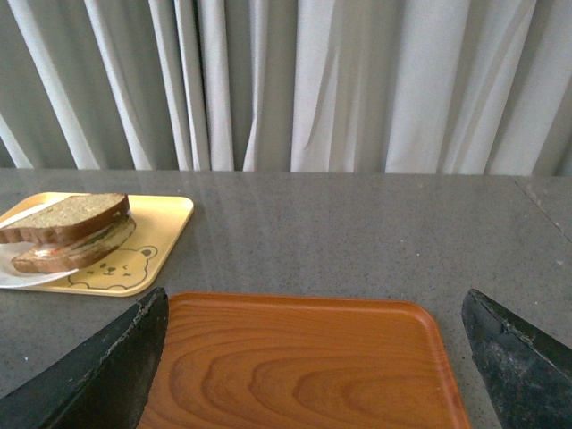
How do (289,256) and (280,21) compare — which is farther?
(280,21)

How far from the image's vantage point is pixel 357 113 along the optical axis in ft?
2.048

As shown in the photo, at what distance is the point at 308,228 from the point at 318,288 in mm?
128

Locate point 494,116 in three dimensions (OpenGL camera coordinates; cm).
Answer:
(35.1, 17.2, -59.3)

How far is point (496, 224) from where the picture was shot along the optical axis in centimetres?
54.3

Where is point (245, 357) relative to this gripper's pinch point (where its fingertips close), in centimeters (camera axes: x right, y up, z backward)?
(-4.9, -11.7, -25.4)

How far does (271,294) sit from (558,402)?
0.371 metres

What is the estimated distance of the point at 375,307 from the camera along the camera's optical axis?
40.4cm

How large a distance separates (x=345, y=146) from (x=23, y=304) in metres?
0.545

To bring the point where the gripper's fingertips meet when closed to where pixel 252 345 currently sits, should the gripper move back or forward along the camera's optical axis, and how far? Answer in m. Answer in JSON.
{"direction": "forward", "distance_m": 0.266}

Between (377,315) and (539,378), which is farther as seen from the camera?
(377,315)

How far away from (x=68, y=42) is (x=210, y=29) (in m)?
0.272

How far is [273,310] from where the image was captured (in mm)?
405

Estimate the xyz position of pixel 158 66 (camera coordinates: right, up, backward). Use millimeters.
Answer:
(-227, 271, -629)

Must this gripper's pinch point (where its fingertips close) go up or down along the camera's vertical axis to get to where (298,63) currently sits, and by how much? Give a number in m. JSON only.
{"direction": "up", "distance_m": 0.277}

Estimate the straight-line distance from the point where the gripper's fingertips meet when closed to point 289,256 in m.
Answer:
0.389

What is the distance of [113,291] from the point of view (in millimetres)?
434

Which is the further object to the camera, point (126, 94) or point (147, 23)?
point (126, 94)

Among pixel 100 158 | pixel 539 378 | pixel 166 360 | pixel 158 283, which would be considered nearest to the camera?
pixel 539 378

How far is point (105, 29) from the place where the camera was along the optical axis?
0.572 m

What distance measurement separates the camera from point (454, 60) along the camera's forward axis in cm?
54.1

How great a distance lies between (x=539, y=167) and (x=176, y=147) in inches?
27.18

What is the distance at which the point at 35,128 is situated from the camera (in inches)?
28.42

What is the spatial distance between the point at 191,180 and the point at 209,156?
6.4 centimetres

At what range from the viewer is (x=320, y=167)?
68.5 centimetres

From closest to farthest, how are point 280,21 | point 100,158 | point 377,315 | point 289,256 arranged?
1. point 377,315
2. point 289,256
3. point 280,21
4. point 100,158

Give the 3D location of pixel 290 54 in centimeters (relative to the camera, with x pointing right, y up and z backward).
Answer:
(0.8, 27.6, -59.5)
